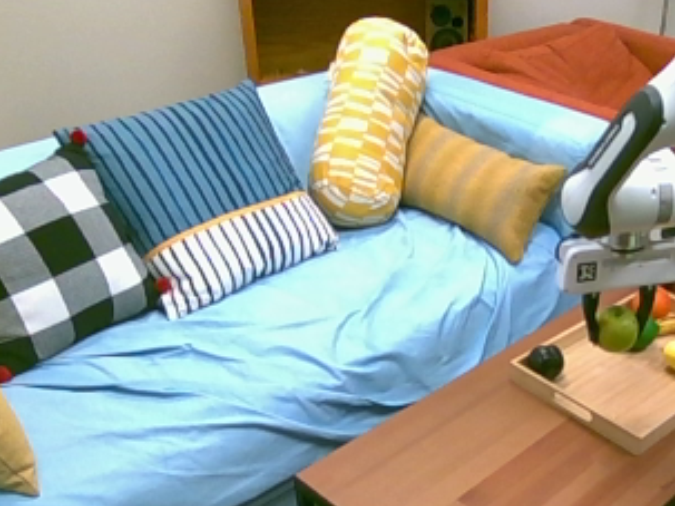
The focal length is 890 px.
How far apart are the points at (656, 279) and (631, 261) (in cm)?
5.3
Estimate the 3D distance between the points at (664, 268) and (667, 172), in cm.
21.7
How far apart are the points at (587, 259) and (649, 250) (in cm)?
9.7
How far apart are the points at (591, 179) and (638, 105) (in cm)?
13.0
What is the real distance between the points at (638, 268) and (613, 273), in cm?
3.9
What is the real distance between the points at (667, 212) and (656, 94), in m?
0.203
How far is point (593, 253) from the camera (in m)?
1.313
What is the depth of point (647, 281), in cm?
136.0
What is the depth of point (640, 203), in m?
1.157
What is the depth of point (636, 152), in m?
1.041
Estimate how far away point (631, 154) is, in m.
1.048
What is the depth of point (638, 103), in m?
1.021
